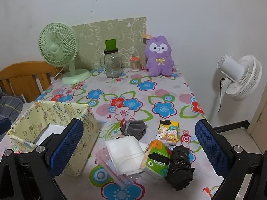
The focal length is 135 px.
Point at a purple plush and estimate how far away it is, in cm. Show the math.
Pixel: (160, 56)
Endpoints: (146, 58), (171, 55)
Span in pixels = sqrt((171 - 146)^2 + (58 - 55)^2) = 25 px
Actual span ≈ 12.8 cm
Distance = focal length * actual span / span in pixels = 135 * 12.8 / 25 = 69.1 cm
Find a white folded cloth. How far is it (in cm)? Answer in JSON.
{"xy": [125, 153], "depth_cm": 24.3}
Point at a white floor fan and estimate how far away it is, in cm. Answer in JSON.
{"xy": [238, 77], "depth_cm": 59.6}
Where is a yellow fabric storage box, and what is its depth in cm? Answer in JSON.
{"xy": [56, 118], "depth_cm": 33.7}
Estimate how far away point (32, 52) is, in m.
0.735
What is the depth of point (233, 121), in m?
1.031
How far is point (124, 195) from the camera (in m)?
0.189
